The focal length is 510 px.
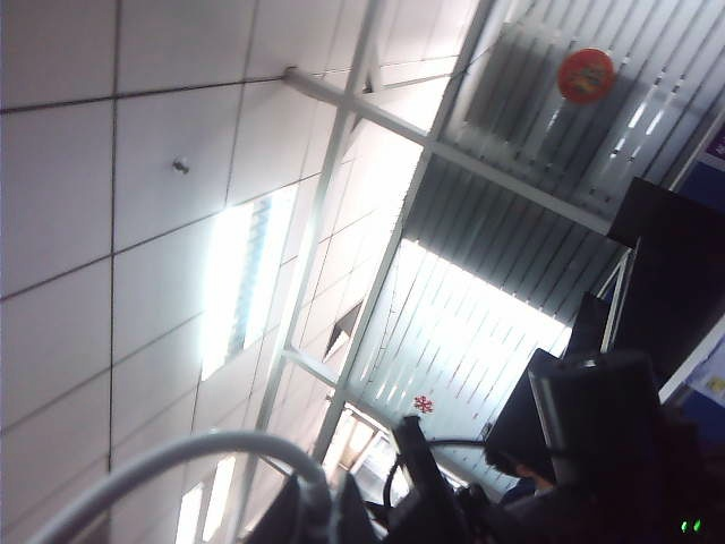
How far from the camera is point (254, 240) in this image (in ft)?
8.17

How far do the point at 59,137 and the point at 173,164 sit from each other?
0.43 meters

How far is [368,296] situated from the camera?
7.631 ft

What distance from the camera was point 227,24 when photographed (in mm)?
1690

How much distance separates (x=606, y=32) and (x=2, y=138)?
1689 mm

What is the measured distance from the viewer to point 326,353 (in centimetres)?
398.1

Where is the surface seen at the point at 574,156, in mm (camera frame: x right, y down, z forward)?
(674, -388, 1720)

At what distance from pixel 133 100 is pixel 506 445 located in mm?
1418

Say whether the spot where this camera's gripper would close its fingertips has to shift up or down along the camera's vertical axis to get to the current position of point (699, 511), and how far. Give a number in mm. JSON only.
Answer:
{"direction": "down", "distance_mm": 78}

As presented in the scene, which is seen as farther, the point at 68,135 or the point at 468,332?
the point at 468,332

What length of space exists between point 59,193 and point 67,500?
58.03 inches

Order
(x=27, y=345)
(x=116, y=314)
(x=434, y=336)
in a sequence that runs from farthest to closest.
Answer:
(x=434, y=336)
(x=116, y=314)
(x=27, y=345)

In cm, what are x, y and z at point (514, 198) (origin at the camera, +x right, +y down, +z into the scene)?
(51.5, -26.9, 186.2)

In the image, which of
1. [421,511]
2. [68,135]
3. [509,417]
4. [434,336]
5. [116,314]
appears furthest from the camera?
[434,336]

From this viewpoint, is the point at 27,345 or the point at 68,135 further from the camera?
the point at 27,345

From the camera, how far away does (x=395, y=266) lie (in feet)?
7.36

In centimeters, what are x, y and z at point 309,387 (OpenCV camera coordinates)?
(-47.5, 86.2, 390.1)

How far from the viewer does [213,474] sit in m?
3.48

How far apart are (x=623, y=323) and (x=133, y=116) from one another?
1.46 meters

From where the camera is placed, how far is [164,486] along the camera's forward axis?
2.97 metres

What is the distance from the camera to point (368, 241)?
3.62m

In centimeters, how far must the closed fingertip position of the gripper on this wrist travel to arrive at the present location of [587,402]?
20.7

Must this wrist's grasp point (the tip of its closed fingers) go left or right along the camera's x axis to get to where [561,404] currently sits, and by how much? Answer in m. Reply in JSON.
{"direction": "right", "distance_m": 0.108}

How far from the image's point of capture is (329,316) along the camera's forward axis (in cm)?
366.2

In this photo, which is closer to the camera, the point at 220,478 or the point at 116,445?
the point at 116,445

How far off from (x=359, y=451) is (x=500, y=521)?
412.4 cm

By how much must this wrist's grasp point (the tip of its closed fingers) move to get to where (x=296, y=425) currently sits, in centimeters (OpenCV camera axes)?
(-59.1, 116.1, 396.2)
